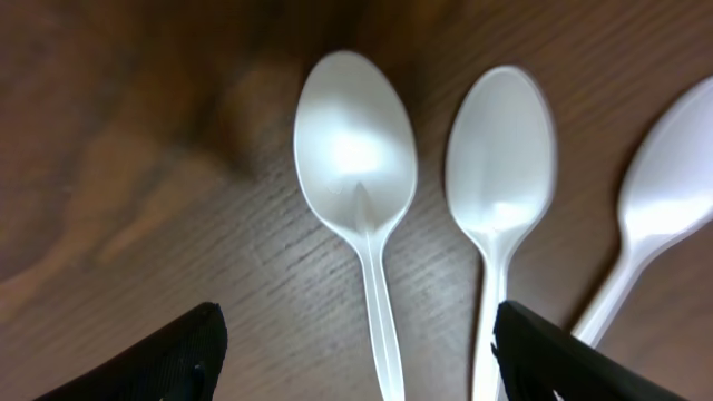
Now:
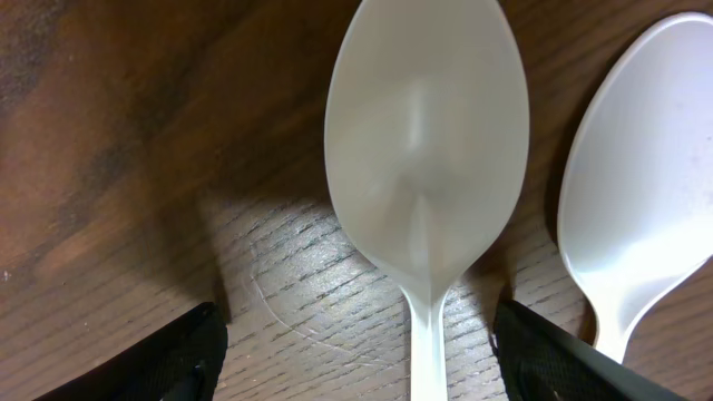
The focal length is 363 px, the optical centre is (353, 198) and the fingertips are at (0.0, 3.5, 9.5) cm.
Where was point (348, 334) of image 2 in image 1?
[322, 285]
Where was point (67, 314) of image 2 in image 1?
[119, 288]
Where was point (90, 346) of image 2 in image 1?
[136, 312]
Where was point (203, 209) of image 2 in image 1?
[216, 203]
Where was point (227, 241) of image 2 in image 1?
[233, 223]
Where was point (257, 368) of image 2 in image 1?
[258, 318]
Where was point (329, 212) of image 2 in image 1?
[301, 199]
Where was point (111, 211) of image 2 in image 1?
[153, 209]
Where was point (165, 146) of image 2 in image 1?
[191, 161]
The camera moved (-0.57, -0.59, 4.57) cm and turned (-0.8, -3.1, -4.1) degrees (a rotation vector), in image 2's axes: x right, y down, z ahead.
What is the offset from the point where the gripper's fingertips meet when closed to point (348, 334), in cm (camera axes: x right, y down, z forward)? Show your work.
Match in image 1: (322, 285)
Lens distortion: small
Corrected for the turn = (322, 285) rotated by (0.8, 3.1, 4.1) degrees = (336, 278)
Disparity in y = 278 - 334 = -56 px
Pixels from centre = 278 - 198 = 80 px
Depth = (focal length × move down - pixels from centre × move ahead) / disparity = (363 × (-0.59) - 80 × 4.57) / (-56) = (-214.17 - 365.6) / (-56) = -579.77 / (-56) = 10.4 cm
Right of the camera = (x - centre x) × depth / focal length = (348 - 353) × 10.4 / 363 = -0.1 cm
Down from the camera = (y - centre y) × depth / focal length = (334 - 198) × 10.4 / 363 = 3.9 cm
Offset = (right, down, depth) - fingertips = (-0.1, 3.9, 10.4) - (0.0, 3.5, 9.5) = (-0.1, 0.4, 0.9) cm
If I closed now, would that point be between the fingertips? maybe
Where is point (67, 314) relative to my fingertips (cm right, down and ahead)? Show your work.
Match in image 1: (119, 288)
Lens distortion: small
Corrected for the turn = (119, 288) rotated by (0.8, 3.1, 4.1) degrees = (141, 264)
Disparity in x = 141 - 67 = 74 px
Pixels from centre = 141 - 353 = -212 px
Depth = (focal length × move right - pixels from centre × move ahead) / disparity = (363 × (-0.57) - (-212) × 4.57) / 74 = (-206.91 - (-968.84)) / 74 = 761.93 / 74 = 10.3 cm
Right of the camera = (x - centre x) × depth / focal length = (67 - 353) × 10.3 / 363 = -8.1 cm
Down from the camera = (y - centre y) × depth / focal length = (314 - 198) × 10.3 / 363 = 3.3 cm
Offset = (right, down, depth) - fingertips = (-8.1, 3.3, 10.3) - (0.0, 3.5, 9.5) = (-8.1, -0.2, 0.8) cm
If I closed now, would that point be between the fingertips? no
